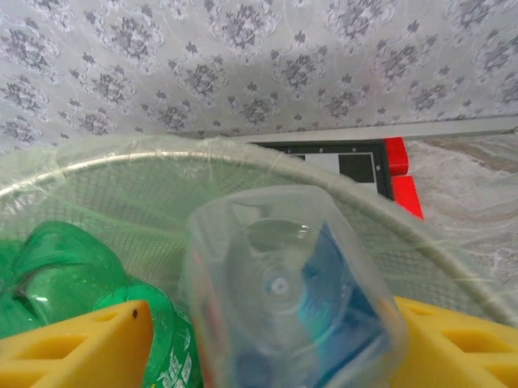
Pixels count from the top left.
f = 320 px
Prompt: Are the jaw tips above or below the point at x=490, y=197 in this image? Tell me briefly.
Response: The jaw tips appear below the point at x=490, y=197 in the image.

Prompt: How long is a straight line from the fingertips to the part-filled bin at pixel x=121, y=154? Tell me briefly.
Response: Roughly 7.6 cm.

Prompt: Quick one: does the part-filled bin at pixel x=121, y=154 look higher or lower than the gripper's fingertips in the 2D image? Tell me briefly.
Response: The part-filled bin at pixel x=121, y=154 is higher in the 2D image.

